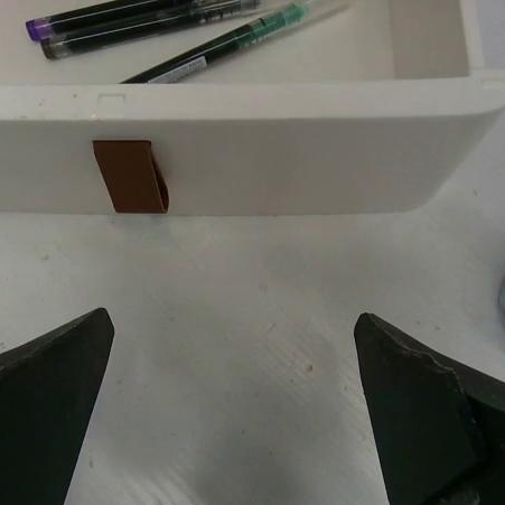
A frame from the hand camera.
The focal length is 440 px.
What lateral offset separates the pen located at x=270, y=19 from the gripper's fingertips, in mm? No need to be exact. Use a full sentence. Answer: I need to move sideways to line up with the pen located at x=270, y=19, and the move is 16 millimetres right.
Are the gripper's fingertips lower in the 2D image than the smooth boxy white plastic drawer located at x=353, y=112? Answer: Yes.
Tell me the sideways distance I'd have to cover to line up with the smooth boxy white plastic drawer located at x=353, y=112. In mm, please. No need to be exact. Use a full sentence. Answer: The left-right offset of the smooth boxy white plastic drawer with respect to the end effector is 39 millimetres right.
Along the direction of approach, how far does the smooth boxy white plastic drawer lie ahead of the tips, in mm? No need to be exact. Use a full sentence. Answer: The axial distance from the jaws to the smooth boxy white plastic drawer is 45 millimetres.
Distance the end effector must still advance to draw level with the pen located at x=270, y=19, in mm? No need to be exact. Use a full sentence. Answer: Counting only the direction the gripper points, the pen located at x=270, y=19 is ahead of the jaw tips by 160 millimetres.
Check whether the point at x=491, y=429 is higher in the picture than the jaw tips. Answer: No.
